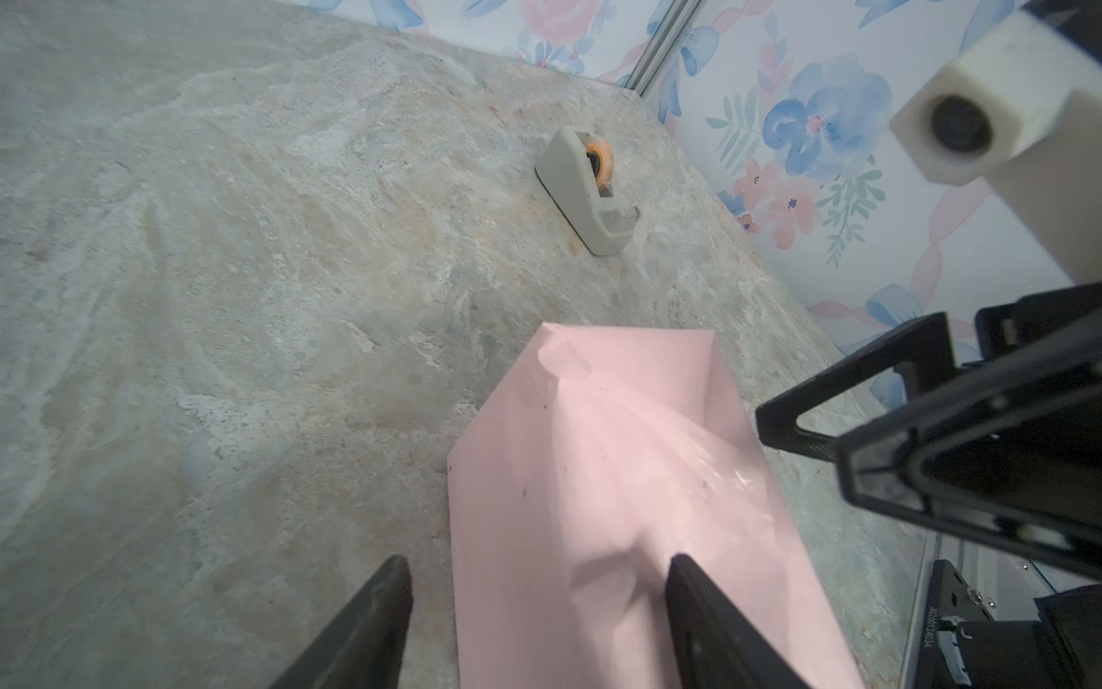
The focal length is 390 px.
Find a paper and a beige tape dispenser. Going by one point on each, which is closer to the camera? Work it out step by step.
Paper: pixel (596, 465), depth ≈ 10.2 cm
Beige tape dispenser: pixel (587, 191), depth ≈ 36.8 cm
Depths: 10.2 < 36.8
Answer: paper
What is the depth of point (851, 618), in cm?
31.3
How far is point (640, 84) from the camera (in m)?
0.706
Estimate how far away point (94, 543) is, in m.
0.143
